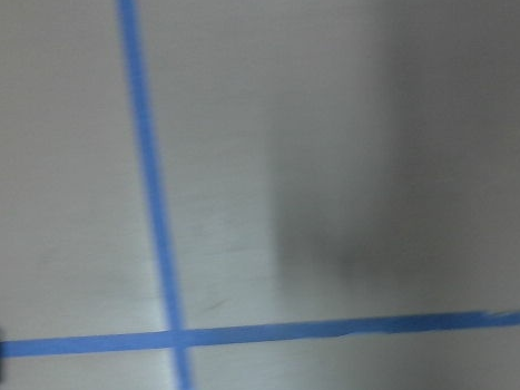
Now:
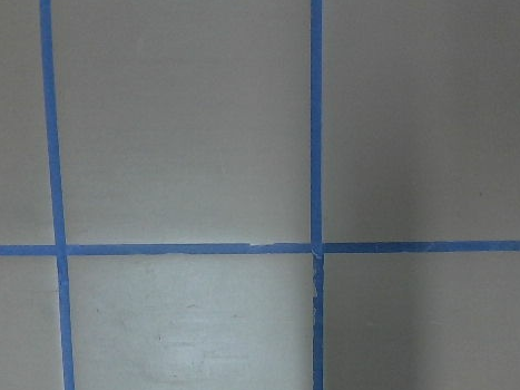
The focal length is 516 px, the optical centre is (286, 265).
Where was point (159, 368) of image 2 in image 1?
out of view
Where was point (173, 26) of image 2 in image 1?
out of view
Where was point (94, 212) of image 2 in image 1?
[227, 274]
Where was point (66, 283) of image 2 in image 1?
out of view
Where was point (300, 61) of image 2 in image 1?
out of view
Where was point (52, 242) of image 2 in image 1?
[163, 327]
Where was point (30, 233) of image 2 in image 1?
[126, 315]
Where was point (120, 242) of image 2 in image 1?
[274, 320]
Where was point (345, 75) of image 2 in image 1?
out of view
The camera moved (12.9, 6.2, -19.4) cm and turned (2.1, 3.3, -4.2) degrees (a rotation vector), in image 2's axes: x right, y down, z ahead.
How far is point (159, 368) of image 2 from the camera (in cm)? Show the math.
Same point in image 1: out of view, so can't triangulate
Depth ~ 49.9 cm
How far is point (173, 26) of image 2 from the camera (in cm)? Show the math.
Same point in image 1: out of view, so can't triangulate
Depth ~ 45.9 cm
